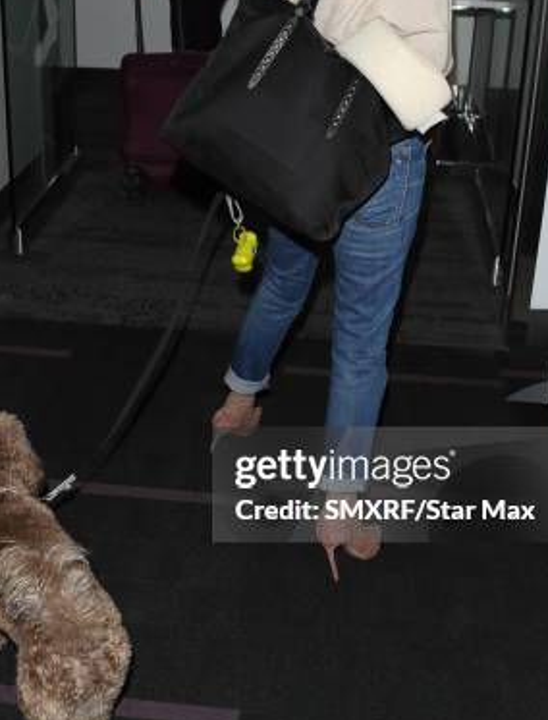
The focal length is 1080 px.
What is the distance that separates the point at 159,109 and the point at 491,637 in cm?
276

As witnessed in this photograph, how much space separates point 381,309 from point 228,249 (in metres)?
1.89

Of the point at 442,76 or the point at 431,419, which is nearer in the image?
the point at 442,76

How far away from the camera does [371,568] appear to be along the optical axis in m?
2.32

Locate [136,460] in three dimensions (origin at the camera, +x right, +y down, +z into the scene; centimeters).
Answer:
(-34, 24, 266)

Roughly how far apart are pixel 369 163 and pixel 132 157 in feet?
8.71

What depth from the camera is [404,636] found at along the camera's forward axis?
2.13 meters

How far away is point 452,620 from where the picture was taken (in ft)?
7.16

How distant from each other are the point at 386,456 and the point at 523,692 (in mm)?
778

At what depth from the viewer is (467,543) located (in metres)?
2.41

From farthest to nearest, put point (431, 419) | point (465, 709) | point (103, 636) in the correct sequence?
point (431, 419), point (465, 709), point (103, 636)

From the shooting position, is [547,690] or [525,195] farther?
[525,195]

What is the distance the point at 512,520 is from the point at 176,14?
126 inches

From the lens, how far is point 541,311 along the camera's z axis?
3.18 metres

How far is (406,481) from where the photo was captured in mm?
2606

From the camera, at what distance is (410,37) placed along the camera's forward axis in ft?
5.84

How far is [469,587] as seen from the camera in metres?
2.28

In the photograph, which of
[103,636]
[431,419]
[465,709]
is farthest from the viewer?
[431,419]

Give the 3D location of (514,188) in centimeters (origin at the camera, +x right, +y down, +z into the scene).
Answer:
(71, -51, 321)

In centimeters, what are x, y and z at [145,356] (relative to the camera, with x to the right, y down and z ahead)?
(-37, -1, 316)

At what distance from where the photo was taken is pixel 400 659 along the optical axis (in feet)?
6.81

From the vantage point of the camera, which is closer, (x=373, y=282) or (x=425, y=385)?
(x=373, y=282)

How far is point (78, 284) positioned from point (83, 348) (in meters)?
0.48
